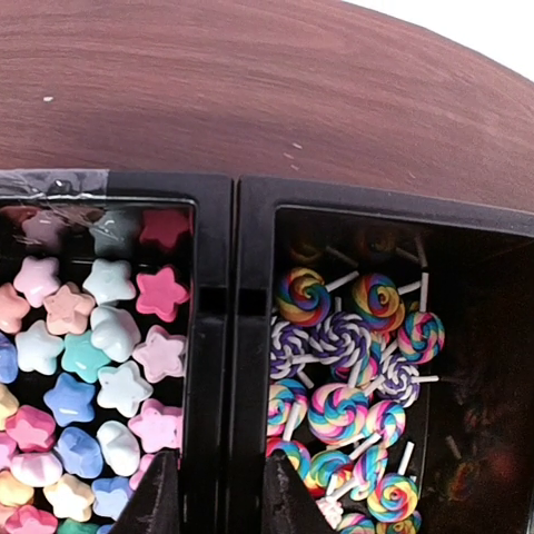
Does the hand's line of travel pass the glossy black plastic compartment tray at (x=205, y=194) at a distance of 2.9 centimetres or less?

No.

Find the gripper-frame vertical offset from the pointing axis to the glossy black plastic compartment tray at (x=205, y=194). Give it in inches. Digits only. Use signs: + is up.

2.5

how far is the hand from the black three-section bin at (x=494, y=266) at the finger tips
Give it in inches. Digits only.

5.3

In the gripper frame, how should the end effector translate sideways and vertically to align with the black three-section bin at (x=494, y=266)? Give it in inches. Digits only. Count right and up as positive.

4.6, 1.3

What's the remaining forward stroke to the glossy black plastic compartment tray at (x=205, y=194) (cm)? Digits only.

4.1

